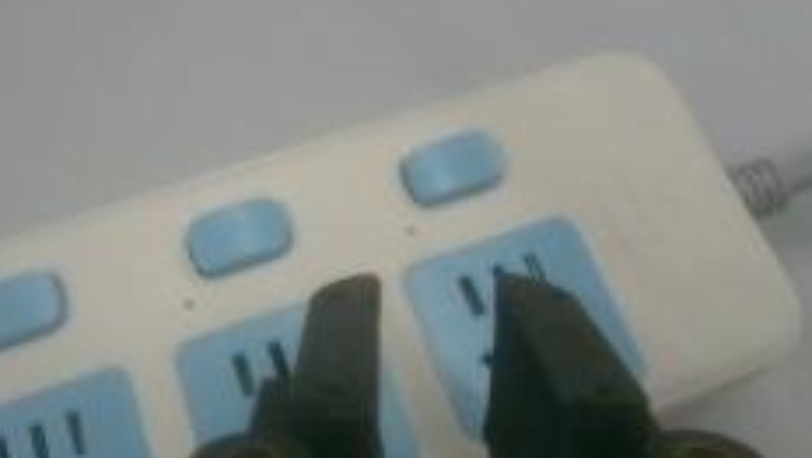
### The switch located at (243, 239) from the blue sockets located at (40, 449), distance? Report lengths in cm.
about 5.0cm

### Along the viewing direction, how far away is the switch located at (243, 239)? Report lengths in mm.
about 140mm

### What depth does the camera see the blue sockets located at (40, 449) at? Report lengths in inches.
about 5.0in

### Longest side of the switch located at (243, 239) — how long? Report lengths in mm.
about 19mm

